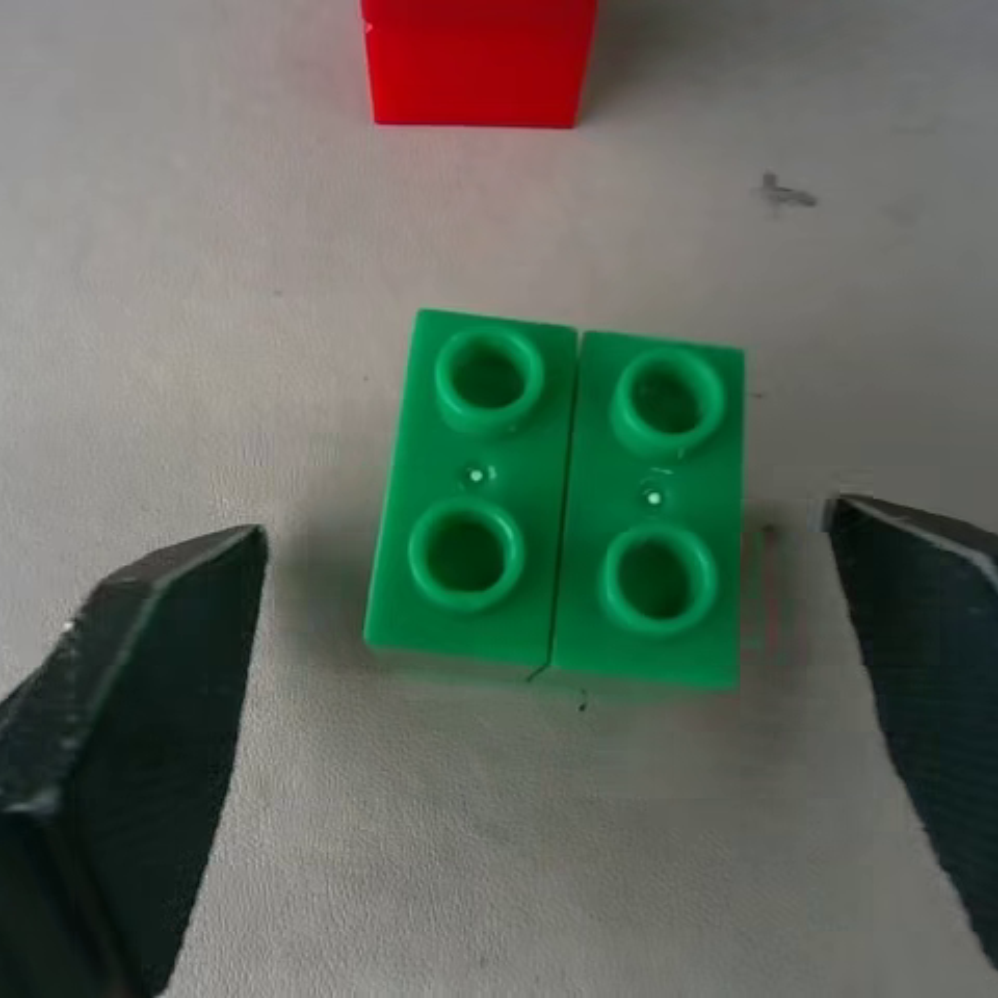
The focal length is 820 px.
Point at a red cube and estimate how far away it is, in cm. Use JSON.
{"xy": [448, 61], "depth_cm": 11.2}
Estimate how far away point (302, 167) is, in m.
0.120
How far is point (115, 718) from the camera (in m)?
0.062
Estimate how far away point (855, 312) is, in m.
0.115
